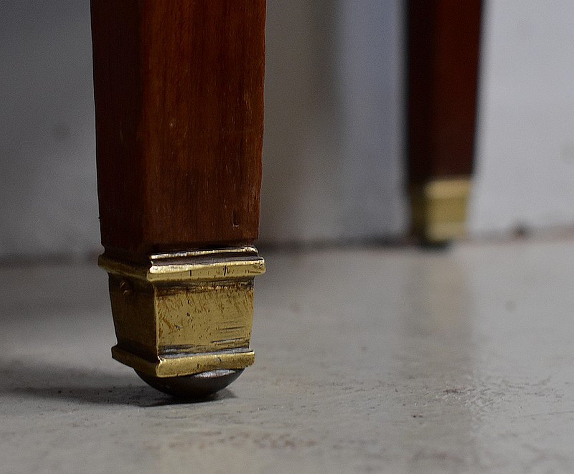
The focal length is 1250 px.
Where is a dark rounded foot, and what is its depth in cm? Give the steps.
Position in the image: (193, 383)
Opposite edges: (147, 383), (240, 374)
Size in the image = sqrt((240 - 147)**2 + (383 - 374)**2) = 93 px
Real size ~ 2.5 cm
Distance from the camera = focal length * real size / size in the image = 1250 * 2.5 / 93 = 33.6 cm
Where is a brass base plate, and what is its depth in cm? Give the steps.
Position in the image: (184, 311)
Opposite edges: (114, 325), (252, 297)
Size in the image = sqrt((252 - 114)**2 + (325 - 297)**2) = 141 px
Real size ~ 3.8 cm
Distance from the camera = focal length * real size / size in the image = 1250 * 3.8 / 141 = 33.7 cm
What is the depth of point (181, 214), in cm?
32.9
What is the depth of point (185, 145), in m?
0.327
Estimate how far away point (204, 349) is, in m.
0.337
